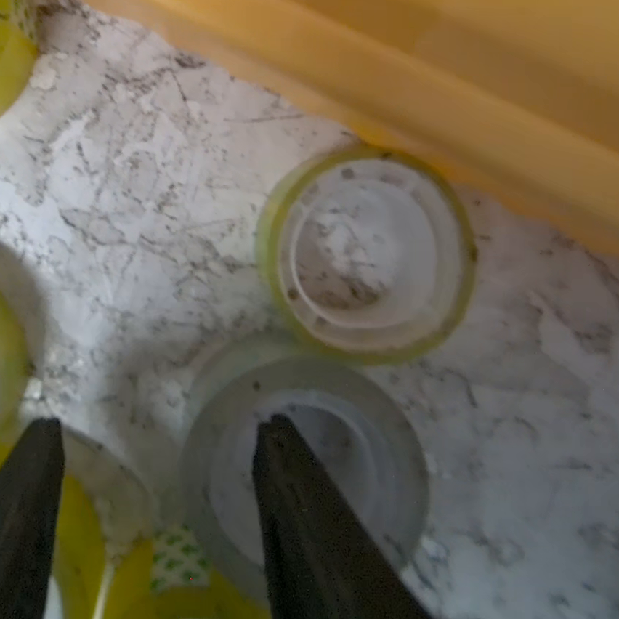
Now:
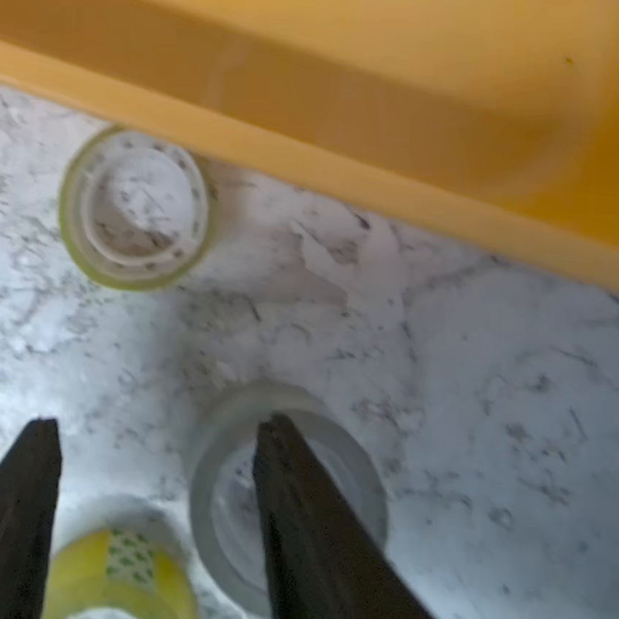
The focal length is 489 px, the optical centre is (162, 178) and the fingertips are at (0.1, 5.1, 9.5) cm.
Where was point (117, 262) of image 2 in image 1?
[321, 316]
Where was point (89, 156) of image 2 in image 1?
[306, 186]
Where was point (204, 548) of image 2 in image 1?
out of view
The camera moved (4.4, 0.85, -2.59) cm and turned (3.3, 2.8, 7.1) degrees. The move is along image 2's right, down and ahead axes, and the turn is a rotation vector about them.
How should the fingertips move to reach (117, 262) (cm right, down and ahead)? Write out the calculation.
Same point in image 1: (321, 316)
Lens distortion: small
With the camera's turn undone = (321, 316) rotated by (-3.3, -2.8, -7.1) degrees = (315, 325)
Disparity in x = 315 − 117 = 198 px
Pixels from centre = 315 − 162 = 153 px
Depth = (focal length × move right − pixels from centre × move ahead) / disparity = (489 × 4.4 − 153 × (-2.59)) / 198 = (2151.6 − (-396.27)) / 198 = 2547.87 / 198 = 12.9 cm
Right of the camera = (x − centre x) × depth / focal length = (117 − 162) × 12.9 / 489 = -1.2 cm
Down from the camera = (y − centre y) × depth / focal length = (262 − 178) × 12.9 / 489 = 2.2 cm
Offset = (right, down, depth) − fingertips = (-1.2, 2.2, 12.9) − (0.1, 5.1, 9.5) = (-1.3, -2.9, 3.4) cm
Between the fingers? no
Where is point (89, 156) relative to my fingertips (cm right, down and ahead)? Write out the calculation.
Same point in image 1: (306, 186)
Lens distortion: small
With the camera's turn undone = (306, 186) rotated by (-3.3, -2.8, -7.1) degrees = (282, 198)
Disparity in x = 282 − 89 = 193 px
Pixels from centre = 282 − 162 = 120 px
Depth = (focal length × move right − pixels from centre × move ahead) / disparity = (489 × 4.4 − 120 × (-2.59)) / 193 = (2151.6 − (-310.8)) / 193 = 2462.4 / 193 = 12.8 cm
Right of the camera = (x − centre x) × depth / focal length = (89 − 162) × 12.8 / 489 = -1.9 cm
Down from the camera = (y − centre y) × depth / focal length = (156 − 178) × 12.8 / 489 = -0.6 cm
Offset = (right, down, depth) − fingertips = (-1.9, -0.6, 12.8) − (0.1, 5.1, 9.5) = (-2.0, -5.7, 3.3) cm
Between the fingers? no
